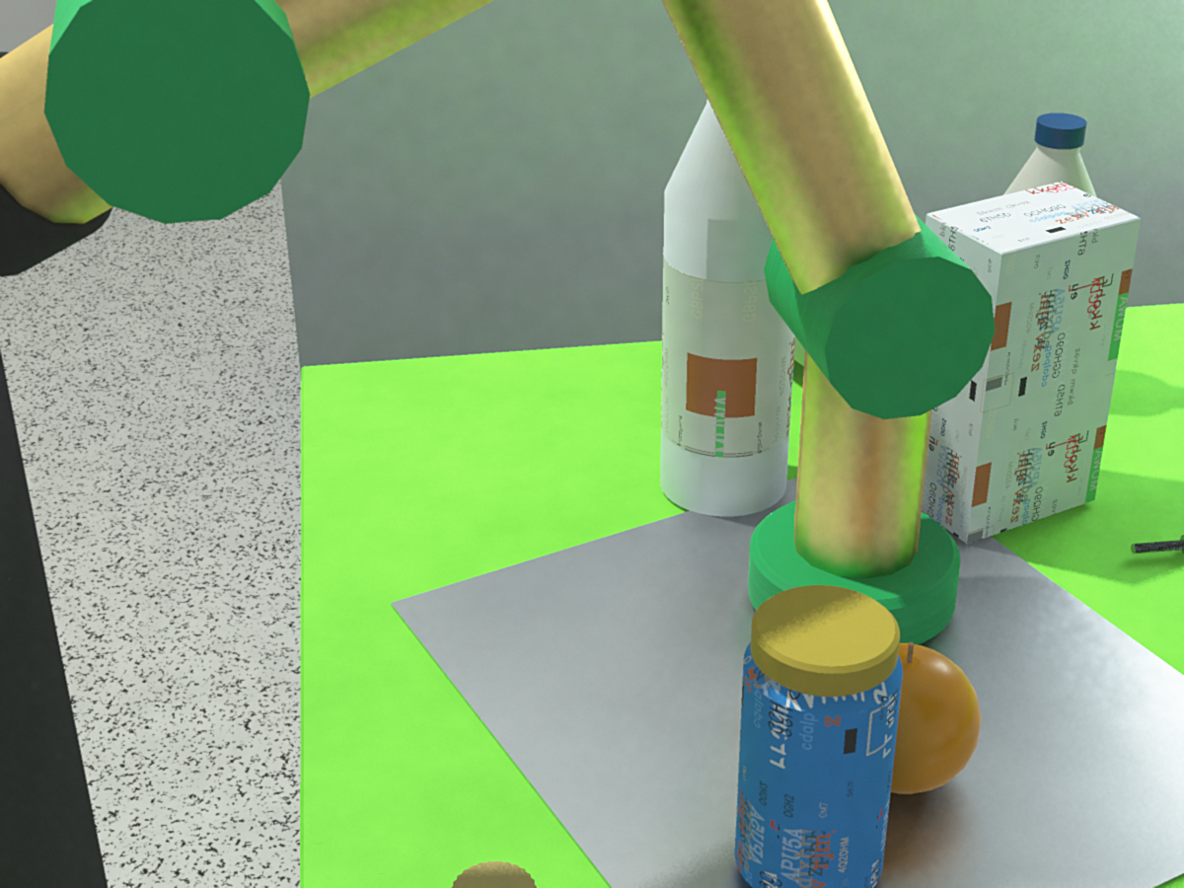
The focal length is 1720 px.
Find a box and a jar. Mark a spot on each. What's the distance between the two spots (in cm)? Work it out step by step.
Box: at (1034, 360), depth ~ 93.8 cm
Jar: at (817, 739), depth ~ 68.2 cm
Difference in the image plane ~ 22.2 cm
Depth difference = 93.8 - 68.2 = 25.6 cm
Straight-line distance = sqrt(difference in the image plane**2 + depth difference**2) = sqrt(22.2**2 + 25.6**2) = 33.9 cm
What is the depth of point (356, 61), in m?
0.621
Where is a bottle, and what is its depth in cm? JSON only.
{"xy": [720, 339], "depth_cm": 95.0}
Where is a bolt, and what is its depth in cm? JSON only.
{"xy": [1158, 546], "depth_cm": 96.8}
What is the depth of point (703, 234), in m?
0.923
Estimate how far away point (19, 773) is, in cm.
111.2
